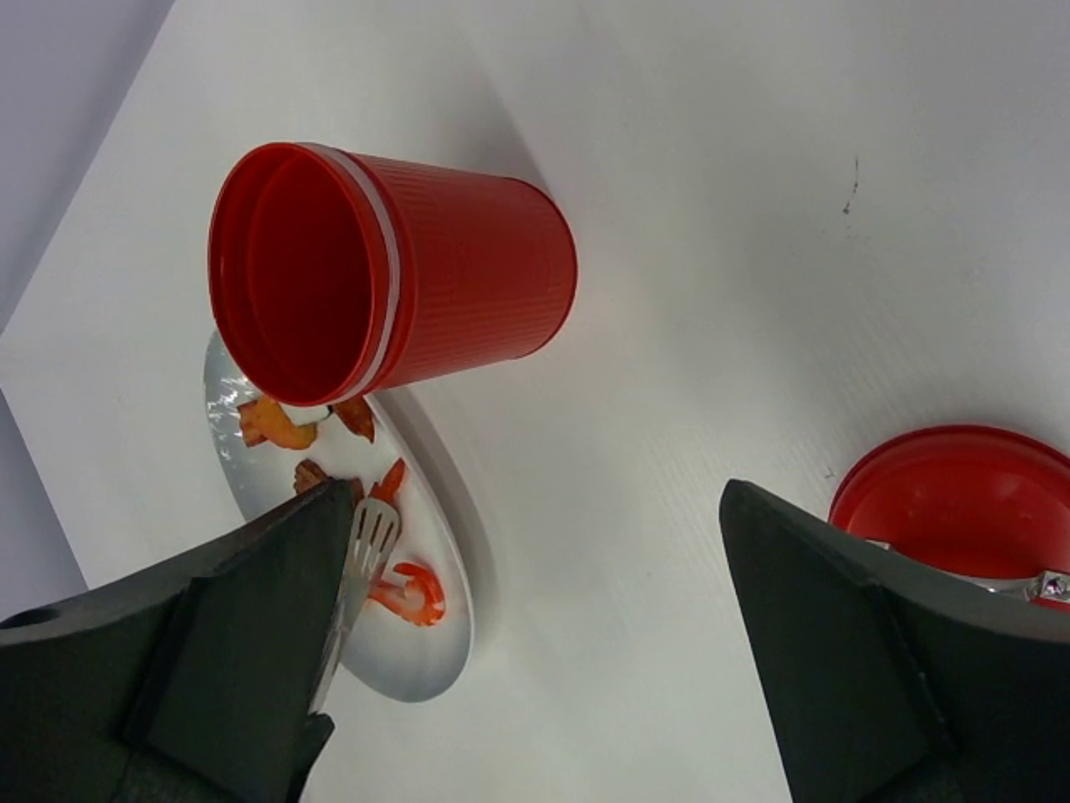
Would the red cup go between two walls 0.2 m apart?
Yes.
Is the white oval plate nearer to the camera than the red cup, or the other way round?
The red cup.
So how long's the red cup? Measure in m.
0.179 m.
